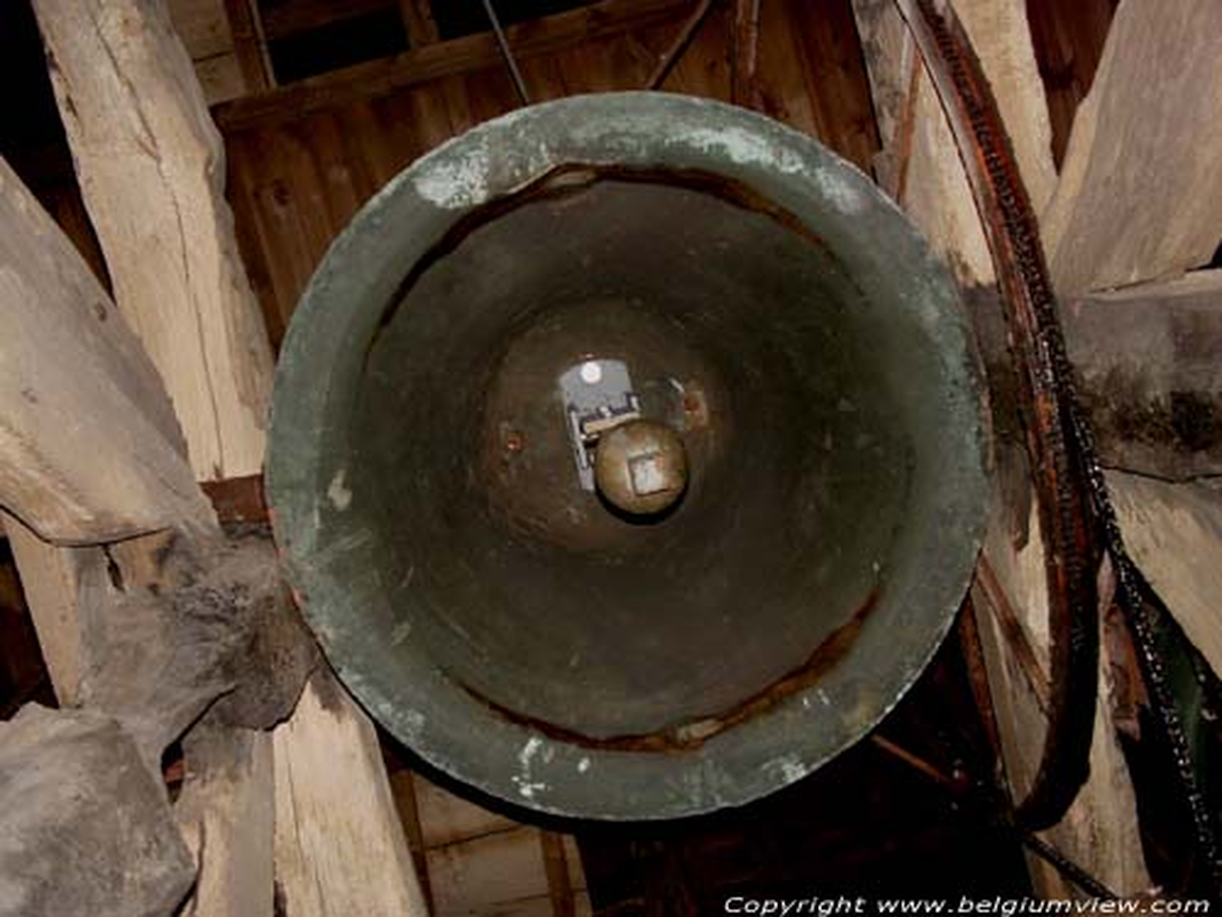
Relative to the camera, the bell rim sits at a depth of 204 centimetres.
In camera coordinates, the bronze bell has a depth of 228 centimetres.
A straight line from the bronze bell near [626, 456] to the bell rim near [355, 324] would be 43 centimetres long.
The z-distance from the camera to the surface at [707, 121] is 204 centimetres.
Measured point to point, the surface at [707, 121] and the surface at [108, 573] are 99 centimetres apart.
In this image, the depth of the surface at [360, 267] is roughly 202 centimetres.
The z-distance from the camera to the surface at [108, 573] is 228 centimetres.
